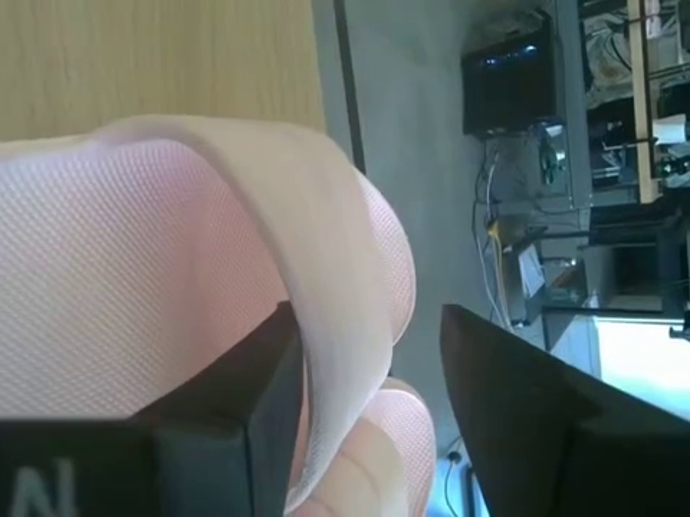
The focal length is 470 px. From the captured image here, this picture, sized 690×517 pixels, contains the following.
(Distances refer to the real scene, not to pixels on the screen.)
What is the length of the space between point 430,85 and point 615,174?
3.861 ft

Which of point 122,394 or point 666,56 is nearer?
point 122,394

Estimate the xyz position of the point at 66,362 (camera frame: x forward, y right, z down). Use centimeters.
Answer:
(12.2, -7.5, 2.8)

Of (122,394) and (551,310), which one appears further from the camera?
(551,310)

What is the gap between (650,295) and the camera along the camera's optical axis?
127.50 inches

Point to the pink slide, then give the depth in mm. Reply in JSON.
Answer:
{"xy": [35, 259], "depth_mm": 117}

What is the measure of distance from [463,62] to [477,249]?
1.08 metres

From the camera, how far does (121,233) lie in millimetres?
129

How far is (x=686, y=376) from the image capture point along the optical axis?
401.6 cm

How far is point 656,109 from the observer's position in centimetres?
255.0

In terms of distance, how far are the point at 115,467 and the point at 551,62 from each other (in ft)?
9.29

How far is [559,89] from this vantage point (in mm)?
2488

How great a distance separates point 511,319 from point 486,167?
994 mm

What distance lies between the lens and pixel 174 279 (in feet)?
0.46

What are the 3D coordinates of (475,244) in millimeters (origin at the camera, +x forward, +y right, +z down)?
(2785, 756, -80)

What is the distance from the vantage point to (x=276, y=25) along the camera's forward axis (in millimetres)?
215

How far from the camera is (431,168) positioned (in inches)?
94.71

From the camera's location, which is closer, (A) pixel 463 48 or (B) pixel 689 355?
(A) pixel 463 48
